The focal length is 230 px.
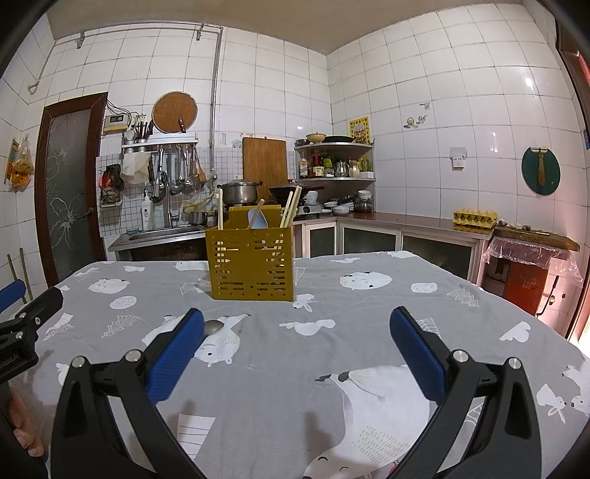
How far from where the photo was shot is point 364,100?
1.88 m

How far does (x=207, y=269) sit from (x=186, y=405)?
0.41 metres

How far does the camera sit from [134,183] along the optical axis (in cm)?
121.4

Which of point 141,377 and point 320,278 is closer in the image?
point 141,377

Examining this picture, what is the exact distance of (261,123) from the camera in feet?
6.00

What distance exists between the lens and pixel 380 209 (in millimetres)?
1999

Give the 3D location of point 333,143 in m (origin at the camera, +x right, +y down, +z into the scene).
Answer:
(0.331, -0.874, 1.869)

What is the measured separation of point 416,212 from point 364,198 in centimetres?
49.7

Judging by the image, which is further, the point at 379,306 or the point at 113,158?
the point at 113,158

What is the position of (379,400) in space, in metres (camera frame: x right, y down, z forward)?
(0.078, 0.149, 0.164)

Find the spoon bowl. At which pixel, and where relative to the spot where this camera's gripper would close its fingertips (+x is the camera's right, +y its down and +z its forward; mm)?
(214, 327), offset (-119, 88, 170)

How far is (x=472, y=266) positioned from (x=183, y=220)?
1.85m

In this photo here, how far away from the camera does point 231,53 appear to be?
149.2cm

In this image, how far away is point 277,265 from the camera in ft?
1.26

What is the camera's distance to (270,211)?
17.39 inches

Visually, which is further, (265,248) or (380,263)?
(380,263)

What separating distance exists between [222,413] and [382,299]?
31.2 cm

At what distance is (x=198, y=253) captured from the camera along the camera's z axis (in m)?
1.23
